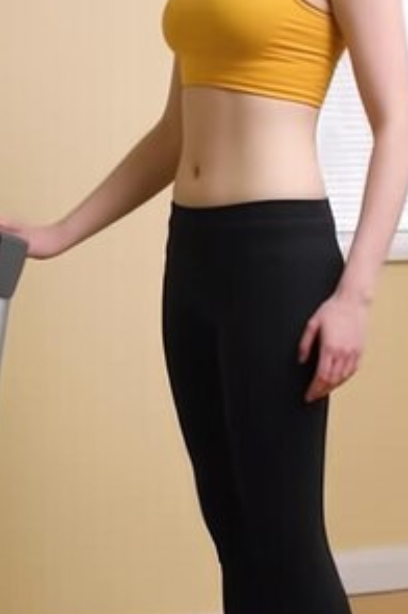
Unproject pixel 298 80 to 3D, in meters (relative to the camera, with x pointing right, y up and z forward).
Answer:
(0.12, 0.29, 2.03)

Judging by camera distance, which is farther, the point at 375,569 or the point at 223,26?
the point at 375,569

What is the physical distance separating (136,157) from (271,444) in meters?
0.52

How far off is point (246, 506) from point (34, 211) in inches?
41.5

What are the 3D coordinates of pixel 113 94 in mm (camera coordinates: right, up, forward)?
(-171, 402, 2996)

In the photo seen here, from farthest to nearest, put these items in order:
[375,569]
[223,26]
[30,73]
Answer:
[375,569] > [30,73] > [223,26]

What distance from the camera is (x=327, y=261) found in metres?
2.04

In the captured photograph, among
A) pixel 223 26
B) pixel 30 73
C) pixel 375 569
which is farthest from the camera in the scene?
pixel 375 569

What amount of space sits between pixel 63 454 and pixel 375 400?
0.97 m

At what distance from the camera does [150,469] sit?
3.06 metres

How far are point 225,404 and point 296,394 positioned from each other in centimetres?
10

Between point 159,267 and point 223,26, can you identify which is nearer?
point 223,26

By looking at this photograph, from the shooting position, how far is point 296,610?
204 cm

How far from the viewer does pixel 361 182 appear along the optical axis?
3.69 meters

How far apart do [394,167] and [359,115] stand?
1.74 m

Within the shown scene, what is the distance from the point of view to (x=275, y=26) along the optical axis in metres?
1.99

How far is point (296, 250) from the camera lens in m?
2.01

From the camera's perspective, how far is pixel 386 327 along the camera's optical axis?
3.70 metres

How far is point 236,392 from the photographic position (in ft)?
6.66

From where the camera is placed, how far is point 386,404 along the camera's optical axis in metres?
3.70

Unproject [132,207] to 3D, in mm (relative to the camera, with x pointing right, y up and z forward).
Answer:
(-106, 147, 2335)

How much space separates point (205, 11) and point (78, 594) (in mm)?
1378

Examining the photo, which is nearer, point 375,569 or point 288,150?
point 288,150
